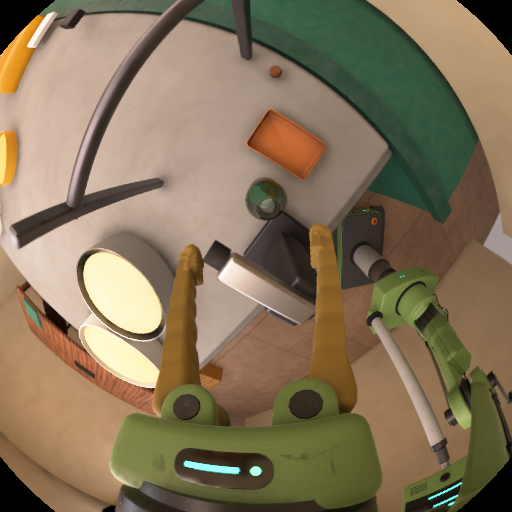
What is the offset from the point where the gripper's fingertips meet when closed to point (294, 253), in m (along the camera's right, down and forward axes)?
(0.084, 0.004, 0.245)

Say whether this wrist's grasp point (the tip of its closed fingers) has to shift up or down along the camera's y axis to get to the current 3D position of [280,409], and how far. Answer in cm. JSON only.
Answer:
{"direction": "down", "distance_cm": 5.1}

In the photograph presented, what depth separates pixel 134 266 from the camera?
1.562 ft

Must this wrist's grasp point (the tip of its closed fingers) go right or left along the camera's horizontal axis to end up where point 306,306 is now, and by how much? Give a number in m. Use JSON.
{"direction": "right", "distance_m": 0.085}

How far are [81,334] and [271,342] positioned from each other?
1796mm

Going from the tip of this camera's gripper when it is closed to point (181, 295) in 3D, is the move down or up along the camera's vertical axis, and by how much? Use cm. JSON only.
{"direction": "down", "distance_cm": 3.2}

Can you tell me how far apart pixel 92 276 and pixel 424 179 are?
120.7 centimetres

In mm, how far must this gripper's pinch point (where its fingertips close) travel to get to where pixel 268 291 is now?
143

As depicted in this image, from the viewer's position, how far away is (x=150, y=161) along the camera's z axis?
0.472 m

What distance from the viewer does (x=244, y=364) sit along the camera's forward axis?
2.211 metres

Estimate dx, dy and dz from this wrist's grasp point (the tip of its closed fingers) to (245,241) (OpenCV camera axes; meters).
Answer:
(-0.030, -0.034, 0.410)

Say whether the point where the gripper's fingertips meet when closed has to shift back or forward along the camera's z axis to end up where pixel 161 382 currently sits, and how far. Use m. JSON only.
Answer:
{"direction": "back", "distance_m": 0.119}

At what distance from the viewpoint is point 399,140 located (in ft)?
1.365

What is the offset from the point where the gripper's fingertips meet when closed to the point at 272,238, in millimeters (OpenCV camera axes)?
(48, -40, 378)

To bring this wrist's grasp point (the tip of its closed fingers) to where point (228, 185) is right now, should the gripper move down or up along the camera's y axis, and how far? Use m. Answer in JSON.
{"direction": "up", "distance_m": 0.184}

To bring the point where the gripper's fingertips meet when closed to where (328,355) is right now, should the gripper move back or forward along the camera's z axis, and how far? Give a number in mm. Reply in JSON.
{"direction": "back", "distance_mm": 117}

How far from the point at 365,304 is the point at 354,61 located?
2006 mm

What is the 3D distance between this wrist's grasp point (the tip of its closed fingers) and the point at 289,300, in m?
0.166

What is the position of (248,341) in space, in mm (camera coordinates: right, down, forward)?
(-82, 933, 2000)

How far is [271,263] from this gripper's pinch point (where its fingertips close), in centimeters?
29.7
